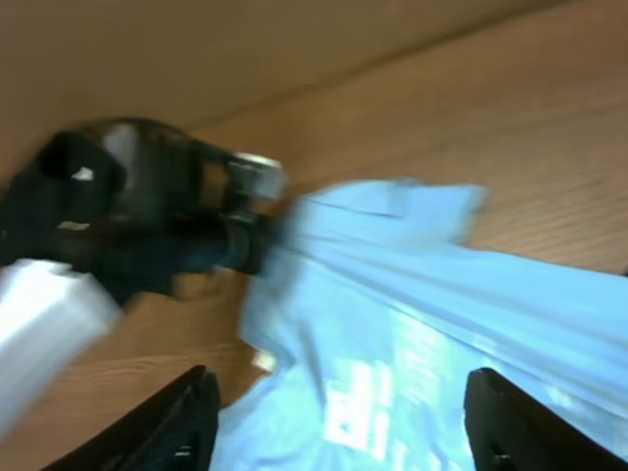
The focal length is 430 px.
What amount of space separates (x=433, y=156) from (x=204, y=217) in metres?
0.29

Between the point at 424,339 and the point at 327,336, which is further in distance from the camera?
the point at 327,336

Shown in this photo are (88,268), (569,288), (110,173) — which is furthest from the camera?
(110,173)

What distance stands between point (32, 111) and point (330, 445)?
64.1 cm

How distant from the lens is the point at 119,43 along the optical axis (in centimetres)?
54.5

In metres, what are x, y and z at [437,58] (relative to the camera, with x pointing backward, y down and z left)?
(-0.577, -0.246, -0.172)

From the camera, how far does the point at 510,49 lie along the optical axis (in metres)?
0.53

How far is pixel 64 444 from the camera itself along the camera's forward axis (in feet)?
2.10

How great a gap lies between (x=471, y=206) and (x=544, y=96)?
16.3cm

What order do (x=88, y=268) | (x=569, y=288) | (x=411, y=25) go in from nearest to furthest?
1. (x=88, y=268)
2. (x=569, y=288)
3. (x=411, y=25)

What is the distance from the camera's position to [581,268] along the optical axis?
419 mm

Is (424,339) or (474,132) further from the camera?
(474,132)

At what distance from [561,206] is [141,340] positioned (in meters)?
0.59

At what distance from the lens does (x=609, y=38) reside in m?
0.48

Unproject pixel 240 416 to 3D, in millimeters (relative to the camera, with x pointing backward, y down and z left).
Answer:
(-532, 225, 91)

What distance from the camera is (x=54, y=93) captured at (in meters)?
0.63

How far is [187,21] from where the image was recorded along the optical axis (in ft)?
1.71

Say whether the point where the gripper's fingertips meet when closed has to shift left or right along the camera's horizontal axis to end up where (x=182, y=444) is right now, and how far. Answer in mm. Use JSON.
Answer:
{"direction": "left", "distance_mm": 30}

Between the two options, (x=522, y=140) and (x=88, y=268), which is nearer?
(x=88, y=268)

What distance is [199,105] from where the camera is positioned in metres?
0.68

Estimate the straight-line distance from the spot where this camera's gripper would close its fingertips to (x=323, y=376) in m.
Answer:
0.43

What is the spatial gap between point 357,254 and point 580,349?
26.1cm

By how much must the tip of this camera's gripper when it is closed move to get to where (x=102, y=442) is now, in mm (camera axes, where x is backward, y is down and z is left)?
(32, -5, 36)

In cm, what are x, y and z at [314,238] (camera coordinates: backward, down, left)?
(-56.8, 0.4, -0.2)

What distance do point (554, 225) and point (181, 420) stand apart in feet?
1.53

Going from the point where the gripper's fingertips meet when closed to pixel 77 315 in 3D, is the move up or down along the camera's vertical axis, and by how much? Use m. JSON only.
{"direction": "down", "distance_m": 0.023}

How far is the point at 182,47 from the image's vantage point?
0.56m
